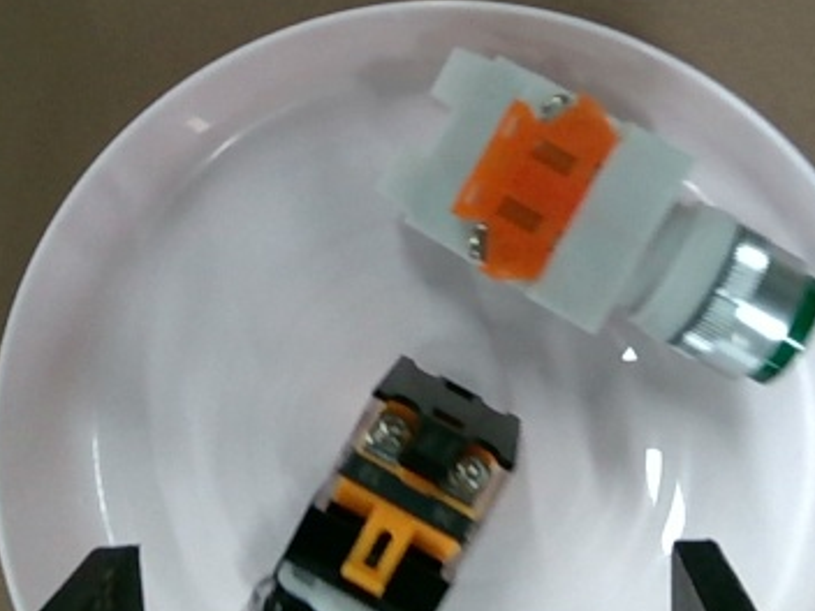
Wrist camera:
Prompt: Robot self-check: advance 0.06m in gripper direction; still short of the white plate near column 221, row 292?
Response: No

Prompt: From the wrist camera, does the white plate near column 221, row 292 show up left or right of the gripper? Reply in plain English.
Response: Left for the white plate near column 221, row 292.

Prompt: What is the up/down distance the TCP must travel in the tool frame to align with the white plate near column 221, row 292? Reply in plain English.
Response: Roughly 0.043m up.

